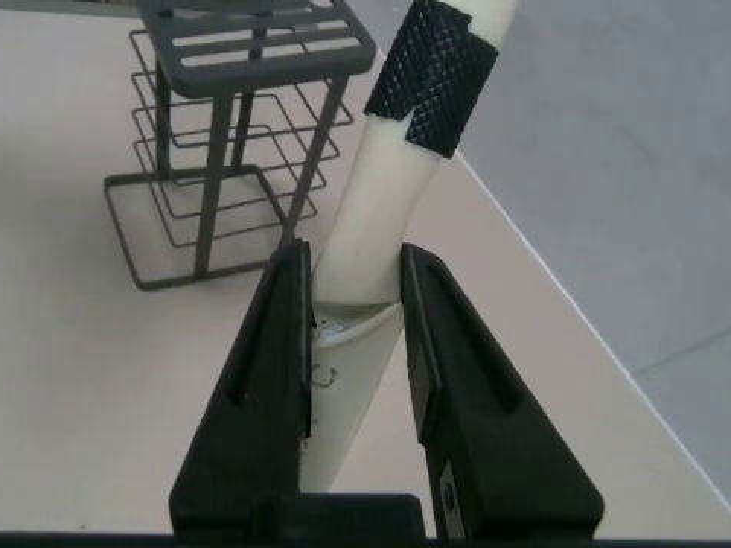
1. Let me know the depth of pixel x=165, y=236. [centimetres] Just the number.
43.2
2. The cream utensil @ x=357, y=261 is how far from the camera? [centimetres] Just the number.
11.6
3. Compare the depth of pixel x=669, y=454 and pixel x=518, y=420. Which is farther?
pixel x=669, y=454
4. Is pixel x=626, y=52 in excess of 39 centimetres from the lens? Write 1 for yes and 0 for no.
1
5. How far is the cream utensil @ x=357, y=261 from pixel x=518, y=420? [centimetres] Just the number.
5.1
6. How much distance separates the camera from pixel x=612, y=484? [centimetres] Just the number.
48.3
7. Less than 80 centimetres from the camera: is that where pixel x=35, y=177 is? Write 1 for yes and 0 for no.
1
